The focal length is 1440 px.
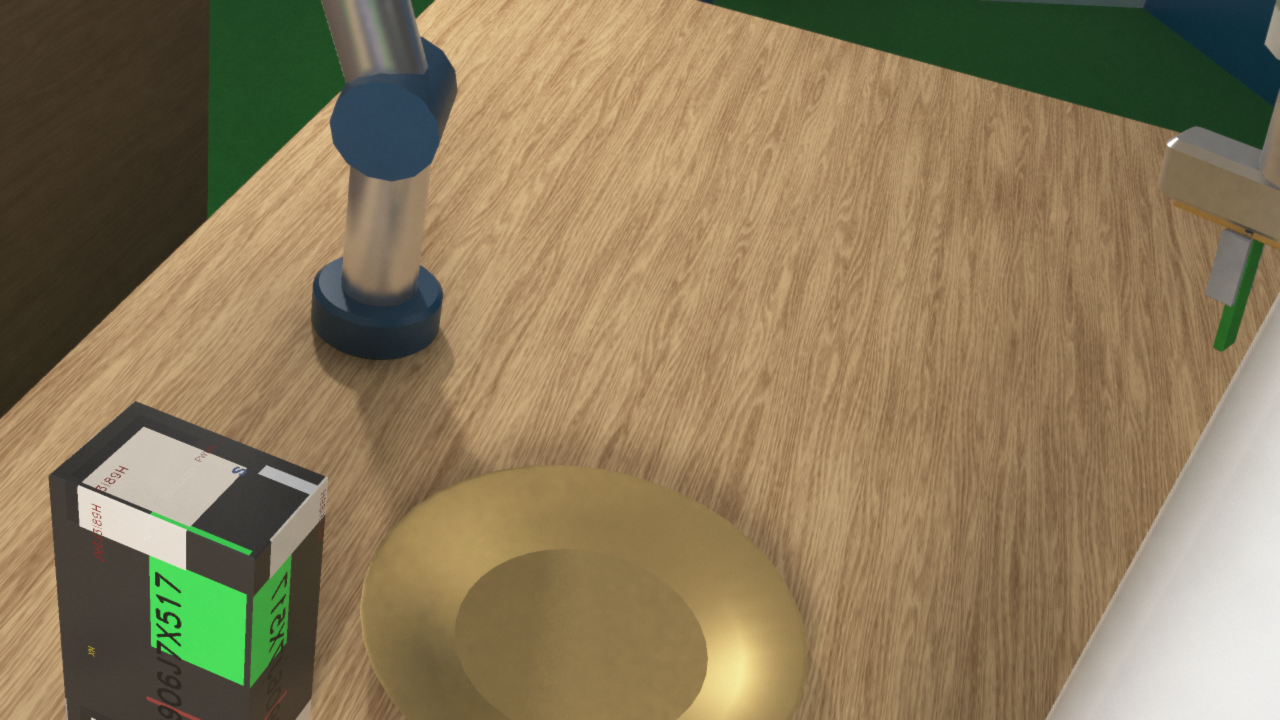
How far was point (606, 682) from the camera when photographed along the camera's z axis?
80.1cm

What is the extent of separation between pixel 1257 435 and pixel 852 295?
33.21 inches

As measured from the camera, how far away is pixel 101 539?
631 mm

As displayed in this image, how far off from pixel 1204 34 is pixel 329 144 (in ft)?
11.352

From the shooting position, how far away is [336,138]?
90.5 centimetres

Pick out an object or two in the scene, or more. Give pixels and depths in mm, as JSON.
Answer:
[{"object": "box", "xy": [185, 574], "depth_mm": 624}]

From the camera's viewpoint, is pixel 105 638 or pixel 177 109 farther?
pixel 177 109

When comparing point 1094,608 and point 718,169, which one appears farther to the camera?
point 718,169

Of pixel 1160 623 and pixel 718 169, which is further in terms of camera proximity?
pixel 718 169

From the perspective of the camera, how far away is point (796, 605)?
33.35 inches

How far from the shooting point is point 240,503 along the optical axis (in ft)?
2.058

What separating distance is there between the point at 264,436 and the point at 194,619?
29.0 cm

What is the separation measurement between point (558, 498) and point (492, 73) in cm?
61.9

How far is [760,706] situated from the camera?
31.08 inches

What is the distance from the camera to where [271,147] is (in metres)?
2.716

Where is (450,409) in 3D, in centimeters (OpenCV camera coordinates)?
(-12.8, 3.3, 97.2)

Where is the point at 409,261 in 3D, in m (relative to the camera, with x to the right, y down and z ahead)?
(-0.157, -0.067, 0.982)

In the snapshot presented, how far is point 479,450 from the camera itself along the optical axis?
944 millimetres
